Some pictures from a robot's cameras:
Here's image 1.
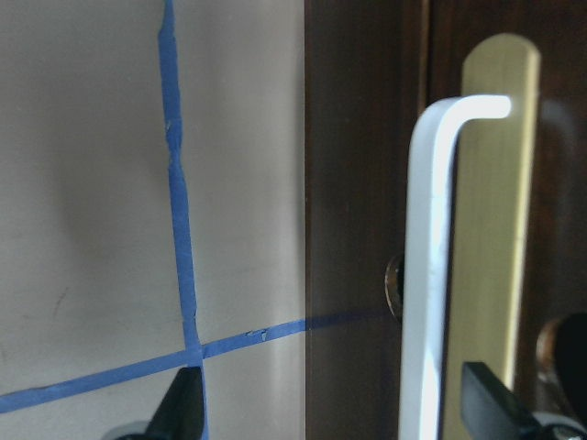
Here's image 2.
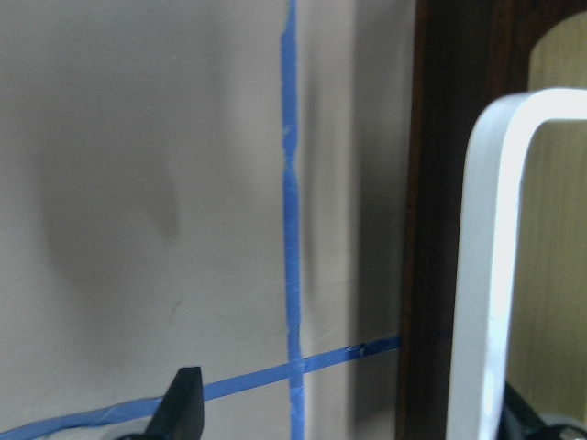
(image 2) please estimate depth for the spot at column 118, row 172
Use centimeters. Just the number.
21.4
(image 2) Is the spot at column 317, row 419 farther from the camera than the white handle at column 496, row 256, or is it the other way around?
spot at column 317, row 419
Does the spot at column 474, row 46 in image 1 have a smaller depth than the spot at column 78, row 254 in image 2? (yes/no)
yes
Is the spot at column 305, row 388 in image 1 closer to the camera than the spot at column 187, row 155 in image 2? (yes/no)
no
